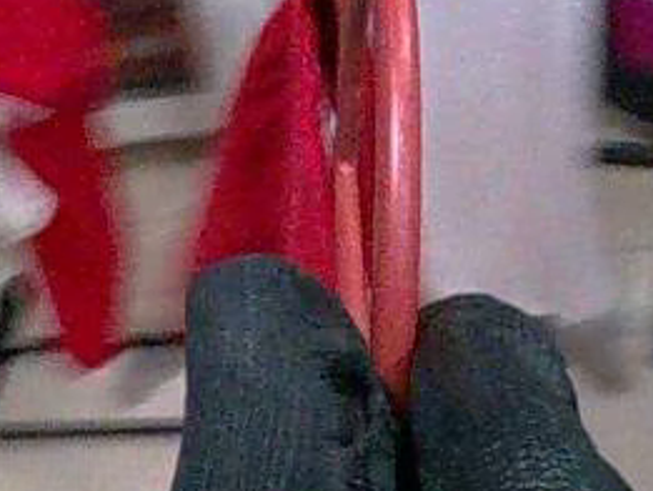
Q: I'm wondering how far pixel <258, 414> is from pixel <334, 166>. I need it in cm.
A: About 6.8 centimeters
Q: Which is the far one, pixel <404, 38> or pixel <579, 309>?
A: Pixel <579, 309>
Q: Find how much deeper pixel <71, 289> is than pixel <334, 166> in this image. I need it in cm.
A: About 76.7 centimeters
Q: Please determine how far apart pixel <579, 309> and pixel <3, 174> are. I need it in cm.
A: About 50.1 centimeters
Q: I need to know: is pixel <546, 91> nearer the camera than pixel <258, 414> is? True or false?
A: False
Q: distance camera pixel <3, 174>
I need it in cm.
A: About 80.1 centimeters
Q: Using depth, how far is pixel <404, 38> from pixel <546, 91>, in cm?
A: About 72.9 centimeters
